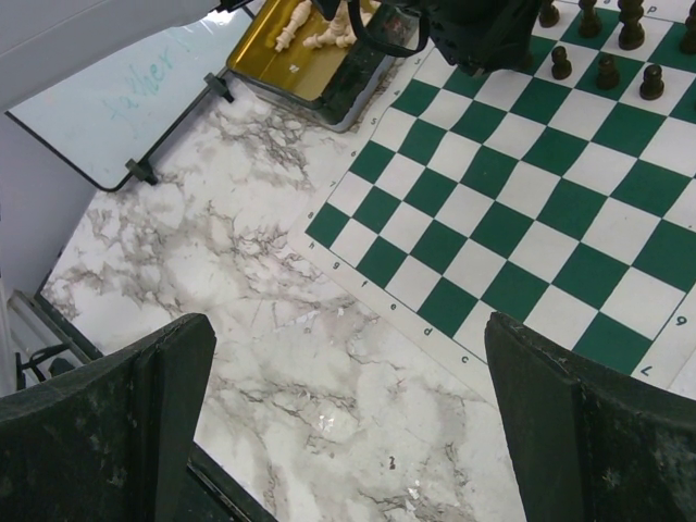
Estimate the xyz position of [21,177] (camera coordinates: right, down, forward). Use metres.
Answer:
(-0.458, -0.117, 0.672)

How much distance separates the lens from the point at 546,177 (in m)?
0.361

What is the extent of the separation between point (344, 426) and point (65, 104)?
1.683 feet

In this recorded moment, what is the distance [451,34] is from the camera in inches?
12.45

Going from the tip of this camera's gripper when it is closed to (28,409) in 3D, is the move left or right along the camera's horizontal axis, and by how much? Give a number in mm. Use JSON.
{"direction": "left", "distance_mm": 51}

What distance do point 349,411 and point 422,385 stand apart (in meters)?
0.067

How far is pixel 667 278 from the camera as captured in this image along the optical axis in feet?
0.979

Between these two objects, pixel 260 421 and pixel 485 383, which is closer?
pixel 485 383

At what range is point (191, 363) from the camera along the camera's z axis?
13.2 cm

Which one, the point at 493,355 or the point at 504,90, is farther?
the point at 504,90

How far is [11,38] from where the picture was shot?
0.214 meters

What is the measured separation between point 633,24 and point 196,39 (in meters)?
0.471

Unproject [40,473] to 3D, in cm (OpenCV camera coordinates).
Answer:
(-4.7, 3.2, 7.3)

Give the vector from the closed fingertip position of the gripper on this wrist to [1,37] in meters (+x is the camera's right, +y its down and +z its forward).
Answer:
(-0.153, -0.119, 0.063)

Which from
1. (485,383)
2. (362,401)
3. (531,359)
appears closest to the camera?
(531,359)

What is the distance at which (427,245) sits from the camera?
1.298 feet

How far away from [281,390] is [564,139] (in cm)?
31.9

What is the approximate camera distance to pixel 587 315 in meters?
0.316

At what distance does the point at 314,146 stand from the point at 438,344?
0.835 feet

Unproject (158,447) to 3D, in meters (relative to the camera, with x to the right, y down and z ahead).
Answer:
(-0.044, 0.043, 0.111)

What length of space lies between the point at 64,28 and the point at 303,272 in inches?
10.96

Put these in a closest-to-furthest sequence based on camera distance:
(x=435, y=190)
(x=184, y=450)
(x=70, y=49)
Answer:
1. (x=184, y=450)
2. (x=70, y=49)
3. (x=435, y=190)

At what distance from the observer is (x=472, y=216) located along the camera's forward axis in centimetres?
38.2

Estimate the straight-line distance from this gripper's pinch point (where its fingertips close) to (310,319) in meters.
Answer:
0.289

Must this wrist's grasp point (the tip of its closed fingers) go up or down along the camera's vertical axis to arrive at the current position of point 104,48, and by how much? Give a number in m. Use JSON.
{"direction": "up", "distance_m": 0.123}

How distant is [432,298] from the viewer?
0.378 m

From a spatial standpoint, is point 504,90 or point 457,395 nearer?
point 457,395
